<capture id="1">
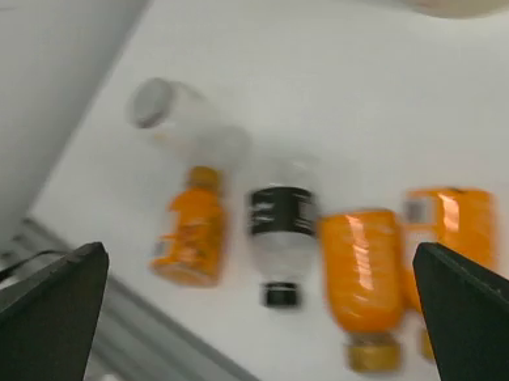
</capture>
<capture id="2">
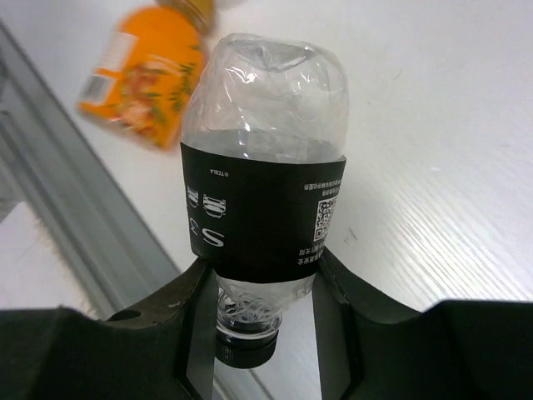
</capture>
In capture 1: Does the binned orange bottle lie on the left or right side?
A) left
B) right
B)
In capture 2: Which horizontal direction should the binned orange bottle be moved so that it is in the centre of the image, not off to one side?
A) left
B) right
B)
